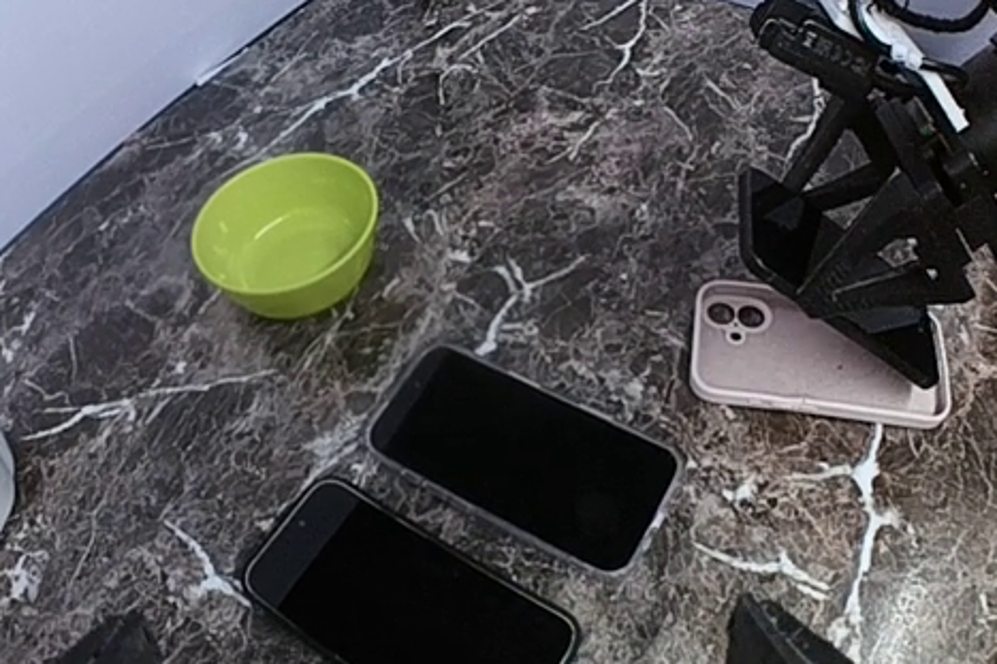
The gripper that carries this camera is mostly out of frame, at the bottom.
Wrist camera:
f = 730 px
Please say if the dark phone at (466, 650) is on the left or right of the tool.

right

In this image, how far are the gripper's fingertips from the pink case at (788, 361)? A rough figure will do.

13 in

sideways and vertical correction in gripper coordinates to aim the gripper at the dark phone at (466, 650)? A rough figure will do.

right by 1 in, then down by 7 in

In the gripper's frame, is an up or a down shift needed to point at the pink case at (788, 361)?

down

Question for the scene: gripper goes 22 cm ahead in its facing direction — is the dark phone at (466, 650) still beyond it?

no

